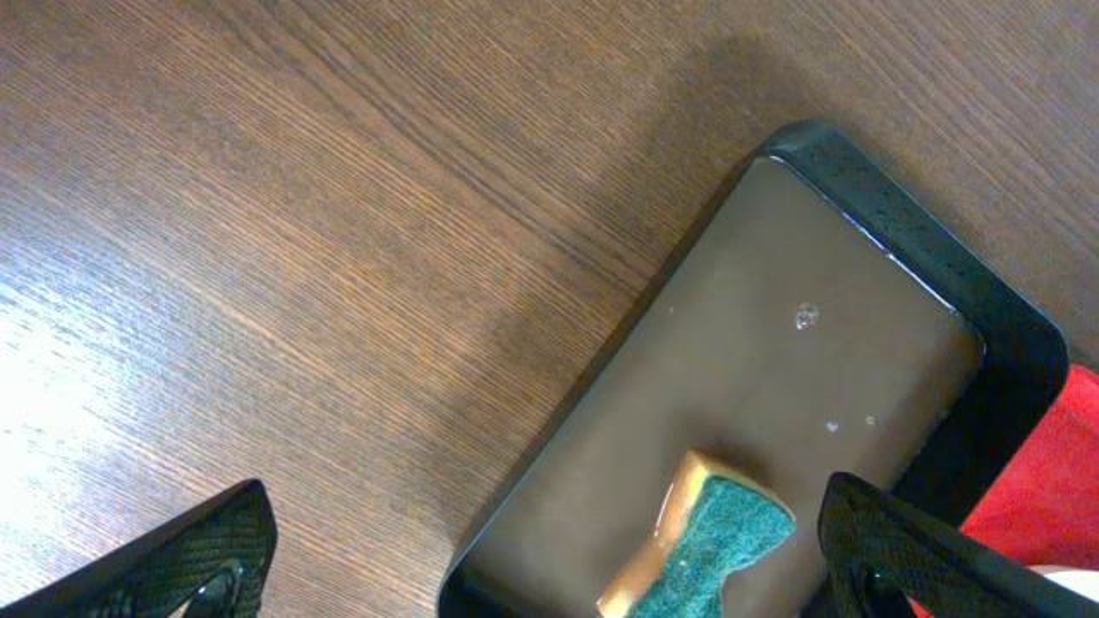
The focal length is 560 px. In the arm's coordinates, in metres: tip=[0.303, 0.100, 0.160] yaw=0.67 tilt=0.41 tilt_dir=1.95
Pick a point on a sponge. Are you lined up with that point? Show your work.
Sponge: at (727, 521)
Spot straight below the gripper: (503, 357)
Offset right in the picture ≈ 0.100 m
Offset up in the picture ≈ -0.072 m
Picture right, in the arm's axes = (cos(yaw), sin(yaw)) = (cos(0.67), sin(0.67)) = (0.784, 0.621)
Picture up, in the arm's axes = (-sin(yaw), cos(yaw)) = (-0.621, 0.784)
Move = offset right × picture right + offset up × picture up = 0.100 × (0.784, 0.621) + (-0.072) × (-0.621, 0.784) = (0.123, 0.006) m
Target = tip + move = (0.303, 0.100) + (0.123, 0.006) = (0.426, 0.106) m
Distance to move = √(0.123² + 0.006²) = 0.123 m
Lined up (within 0.02 m)? 0.123 ≥ 0.02, so no
